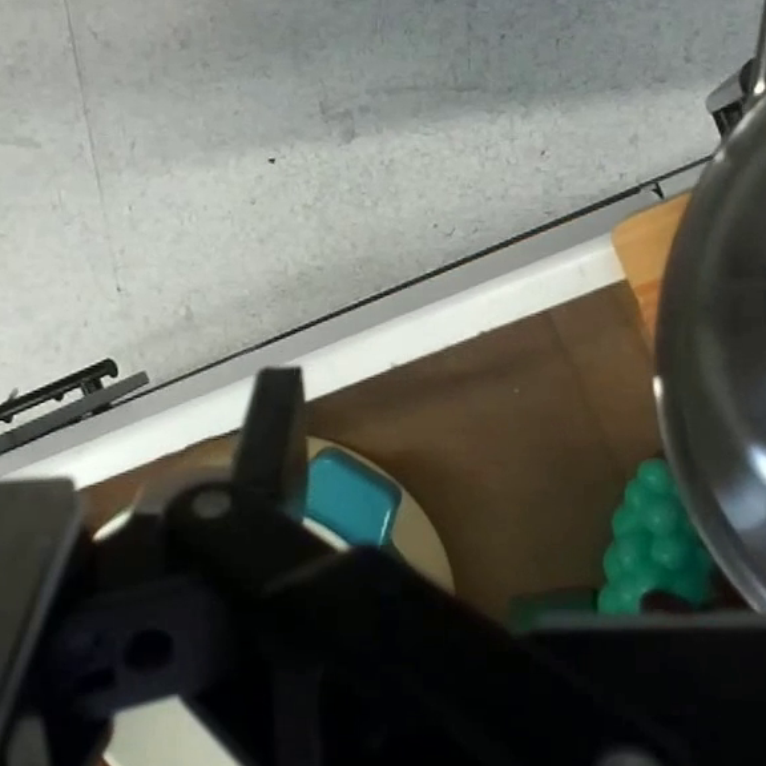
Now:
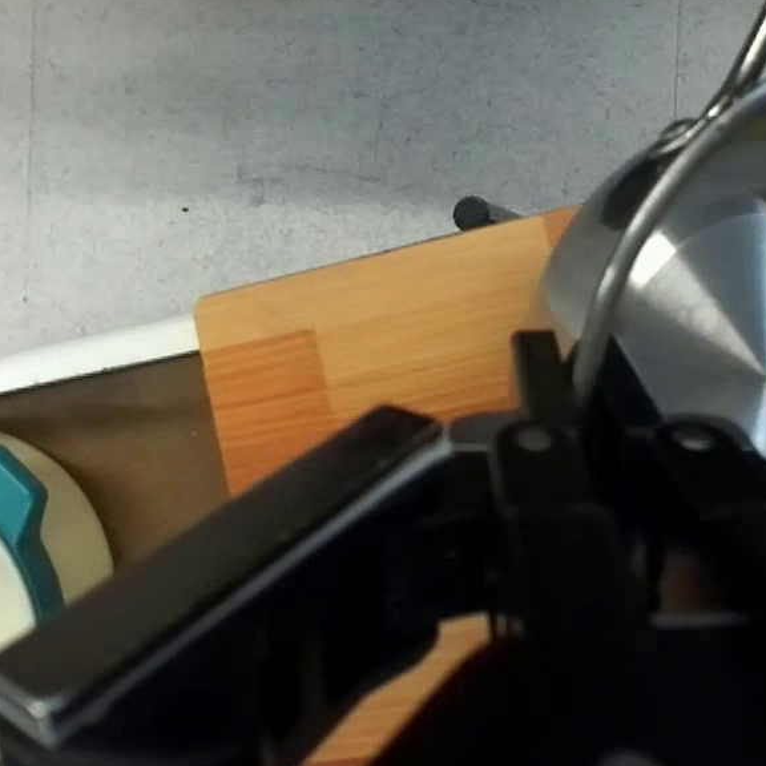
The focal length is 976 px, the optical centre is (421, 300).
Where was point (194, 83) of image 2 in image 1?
[254, 22]
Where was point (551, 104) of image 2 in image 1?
out of view
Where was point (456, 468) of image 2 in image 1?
on the gripper
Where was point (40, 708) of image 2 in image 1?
on the gripper
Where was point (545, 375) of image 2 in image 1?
on the gripper
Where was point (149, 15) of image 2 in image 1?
out of view
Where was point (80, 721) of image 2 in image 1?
on the gripper
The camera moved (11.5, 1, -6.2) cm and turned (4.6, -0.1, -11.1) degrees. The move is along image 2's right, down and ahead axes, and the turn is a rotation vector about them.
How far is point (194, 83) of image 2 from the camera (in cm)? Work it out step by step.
Match in image 1: (254, 22)
Lens distortion: small
Corrected for the turn = (254, 22) rotated by (-4.6, 0.1, 11.1) degrees = (307, 79)
Disparity in x = 307 - 194 = 113 px
Pixels from centre = 307 - 421 = -114 px
Depth = (focal length * move right - pixels from centre * move ahead) / disparity = (976 * 11.5 - (-114) * (-6.2)) / 113 = (11224 - 706.8) / 113 = 10517.2 / 113 = 93.1 cm
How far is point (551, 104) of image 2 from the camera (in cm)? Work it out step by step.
Match in image 1: out of view, so can't triangulate
Depth ~ 85.6 cm
